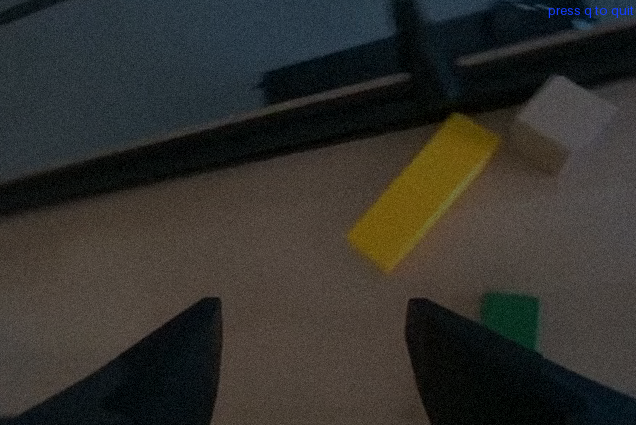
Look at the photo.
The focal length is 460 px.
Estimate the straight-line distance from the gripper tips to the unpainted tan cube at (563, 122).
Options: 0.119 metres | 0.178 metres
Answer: 0.178 metres
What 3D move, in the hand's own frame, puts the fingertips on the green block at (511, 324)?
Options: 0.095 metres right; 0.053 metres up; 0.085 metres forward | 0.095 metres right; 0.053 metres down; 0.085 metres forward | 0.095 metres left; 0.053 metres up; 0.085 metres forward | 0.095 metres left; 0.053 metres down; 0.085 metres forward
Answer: 0.095 metres right; 0.053 metres down; 0.085 metres forward
